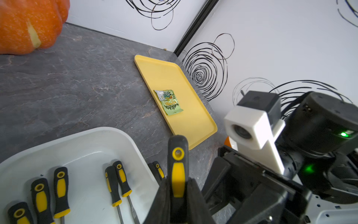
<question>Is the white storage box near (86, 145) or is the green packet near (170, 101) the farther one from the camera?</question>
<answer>green packet</answer>
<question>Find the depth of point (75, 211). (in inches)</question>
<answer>7.2</answer>
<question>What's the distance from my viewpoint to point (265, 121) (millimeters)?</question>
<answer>103</answer>
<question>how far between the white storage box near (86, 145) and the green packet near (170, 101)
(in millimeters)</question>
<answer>293</answer>
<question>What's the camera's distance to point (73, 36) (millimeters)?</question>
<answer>350</answer>
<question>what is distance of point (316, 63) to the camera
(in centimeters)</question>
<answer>47.6</answer>
